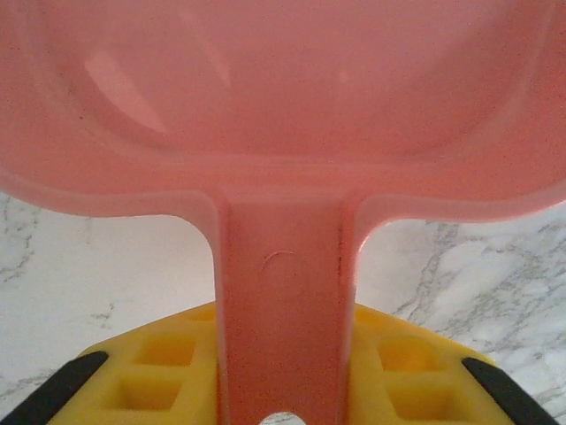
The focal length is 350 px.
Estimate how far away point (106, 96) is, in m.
0.088
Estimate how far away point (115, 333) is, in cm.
14.5
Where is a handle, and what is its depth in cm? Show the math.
Pixel: (287, 252)
Opposite edges: (217, 310), (352, 310)
Apparent size = 352 - 217 = 135 px
Actual size: about 2.4 cm
Distance from the camera = focal length * actual size / apparent size = 350 * 2.4 / 135 = 6.2 cm
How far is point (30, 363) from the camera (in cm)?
15.4
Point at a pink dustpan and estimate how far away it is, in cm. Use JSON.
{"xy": [287, 126], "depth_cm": 9.0}
